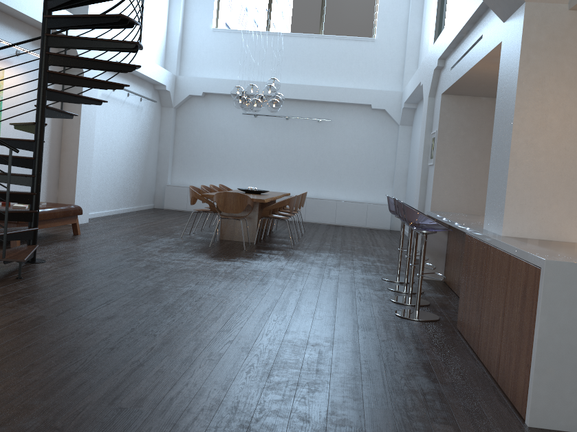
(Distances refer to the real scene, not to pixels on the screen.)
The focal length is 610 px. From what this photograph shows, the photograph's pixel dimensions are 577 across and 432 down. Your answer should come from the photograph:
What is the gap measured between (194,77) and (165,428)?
13173 millimetres

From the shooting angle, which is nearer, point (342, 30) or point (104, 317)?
point (104, 317)

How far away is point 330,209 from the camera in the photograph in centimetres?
1477

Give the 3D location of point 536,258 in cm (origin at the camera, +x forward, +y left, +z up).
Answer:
(323, -130, -22)

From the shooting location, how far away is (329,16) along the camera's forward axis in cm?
1527

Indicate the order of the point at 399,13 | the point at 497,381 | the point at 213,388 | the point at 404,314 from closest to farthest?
the point at 213,388
the point at 497,381
the point at 404,314
the point at 399,13

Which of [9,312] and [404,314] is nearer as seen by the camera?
[9,312]

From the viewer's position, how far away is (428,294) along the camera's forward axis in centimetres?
659

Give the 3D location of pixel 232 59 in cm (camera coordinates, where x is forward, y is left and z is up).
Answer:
(1522, 142, 394)

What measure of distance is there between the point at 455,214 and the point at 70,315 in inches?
177

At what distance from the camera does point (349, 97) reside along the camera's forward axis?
14.7m

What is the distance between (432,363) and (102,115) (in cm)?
924

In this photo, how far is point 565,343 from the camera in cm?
310

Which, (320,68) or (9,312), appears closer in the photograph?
(9,312)

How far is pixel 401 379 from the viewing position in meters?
3.71

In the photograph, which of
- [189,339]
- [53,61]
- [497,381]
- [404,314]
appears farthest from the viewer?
[53,61]

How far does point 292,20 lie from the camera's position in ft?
50.4

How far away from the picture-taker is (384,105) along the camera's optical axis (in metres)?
14.6

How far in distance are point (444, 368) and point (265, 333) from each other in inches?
50.5

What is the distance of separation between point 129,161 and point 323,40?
18.4ft

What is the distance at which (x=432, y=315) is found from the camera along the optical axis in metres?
5.51

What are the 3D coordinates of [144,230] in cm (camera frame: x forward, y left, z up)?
(1030, 243, -24)

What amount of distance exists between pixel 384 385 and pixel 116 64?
4730 mm
